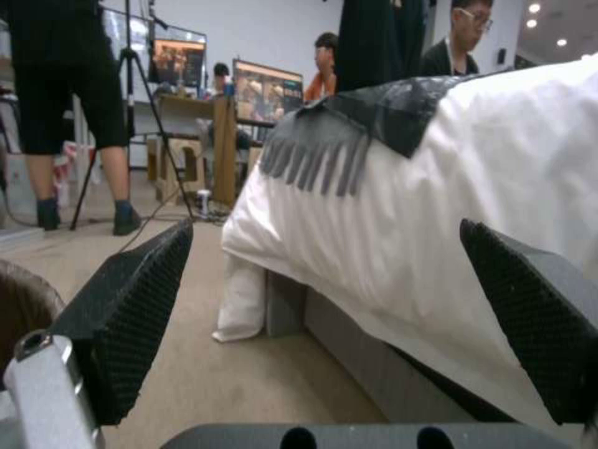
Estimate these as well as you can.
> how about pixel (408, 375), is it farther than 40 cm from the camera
Yes
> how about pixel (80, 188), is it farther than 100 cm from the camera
Yes
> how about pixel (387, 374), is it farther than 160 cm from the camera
No
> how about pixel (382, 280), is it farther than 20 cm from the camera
Yes
